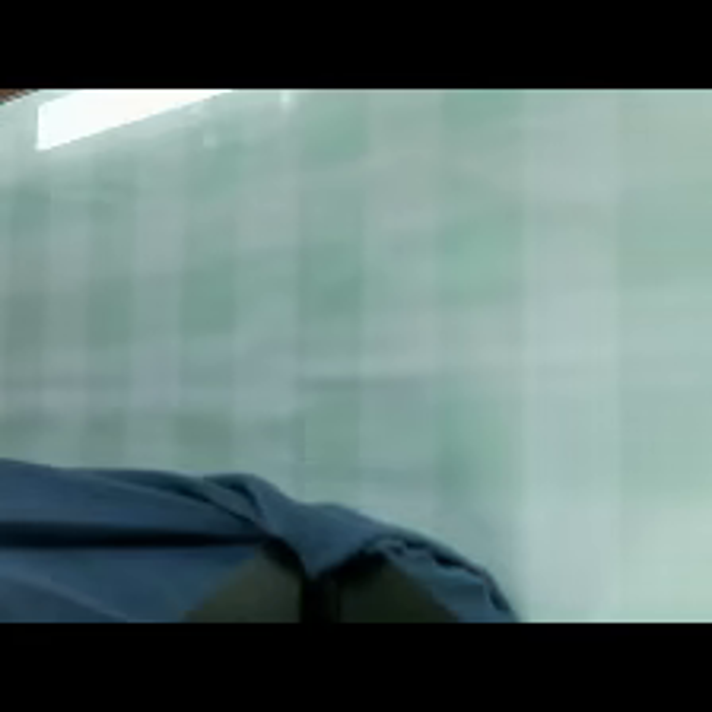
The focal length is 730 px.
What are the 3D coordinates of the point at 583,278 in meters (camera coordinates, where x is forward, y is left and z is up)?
(0.313, -0.118, 0.050)

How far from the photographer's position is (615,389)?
0.302 metres

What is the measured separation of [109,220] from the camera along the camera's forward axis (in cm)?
46.0

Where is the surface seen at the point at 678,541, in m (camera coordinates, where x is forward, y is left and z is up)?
(0.285, -0.144, -0.057)

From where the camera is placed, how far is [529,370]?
0.321m

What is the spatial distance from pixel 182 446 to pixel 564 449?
208 millimetres

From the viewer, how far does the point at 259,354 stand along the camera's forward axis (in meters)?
0.394

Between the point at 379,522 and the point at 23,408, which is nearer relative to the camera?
the point at 379,522

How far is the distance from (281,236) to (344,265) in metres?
0.044

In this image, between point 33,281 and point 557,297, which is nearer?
point 557,297

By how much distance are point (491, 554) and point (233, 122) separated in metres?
0.275

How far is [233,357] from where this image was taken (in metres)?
0.402

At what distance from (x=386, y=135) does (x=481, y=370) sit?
0.430 ft

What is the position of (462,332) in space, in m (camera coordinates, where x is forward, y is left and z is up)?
(0.339, -0.071, 0.030)

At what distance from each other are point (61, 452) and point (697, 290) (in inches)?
14.36

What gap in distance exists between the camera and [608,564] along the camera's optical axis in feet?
0.977

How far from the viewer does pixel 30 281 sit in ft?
1.619

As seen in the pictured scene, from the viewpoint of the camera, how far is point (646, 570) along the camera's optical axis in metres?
0.290

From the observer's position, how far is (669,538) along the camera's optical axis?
0.941 ft

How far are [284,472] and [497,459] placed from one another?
0.112m
